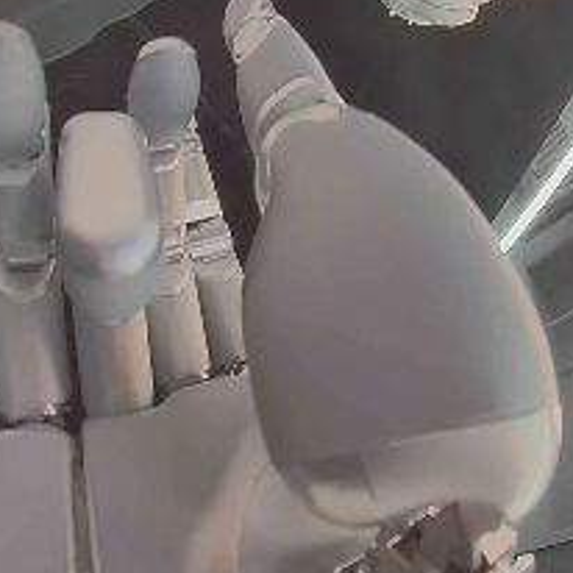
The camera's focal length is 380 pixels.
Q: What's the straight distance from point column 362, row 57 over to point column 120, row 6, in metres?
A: 0.887
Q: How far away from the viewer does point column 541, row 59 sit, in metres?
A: 0.943
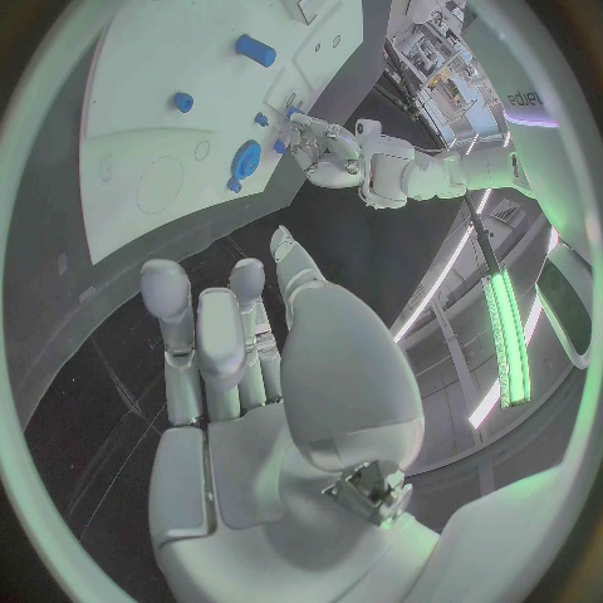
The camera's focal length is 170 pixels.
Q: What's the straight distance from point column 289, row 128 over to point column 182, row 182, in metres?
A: 0.248
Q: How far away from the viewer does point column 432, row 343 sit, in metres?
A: 1.927
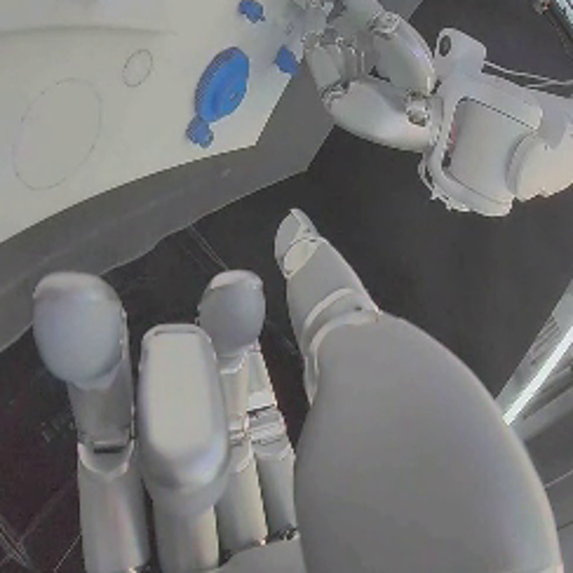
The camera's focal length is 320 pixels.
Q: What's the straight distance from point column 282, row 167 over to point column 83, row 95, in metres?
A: 0.532
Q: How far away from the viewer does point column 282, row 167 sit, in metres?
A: 0.673
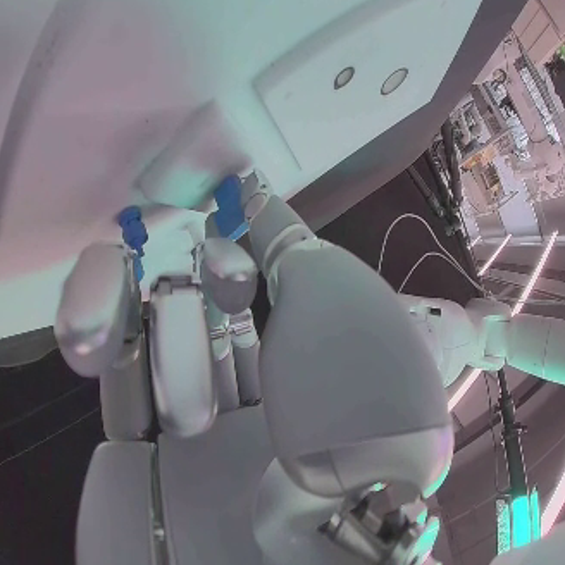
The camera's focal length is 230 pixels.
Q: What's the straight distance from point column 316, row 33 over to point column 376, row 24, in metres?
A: 0.029
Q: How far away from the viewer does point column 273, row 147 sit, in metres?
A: 0.134
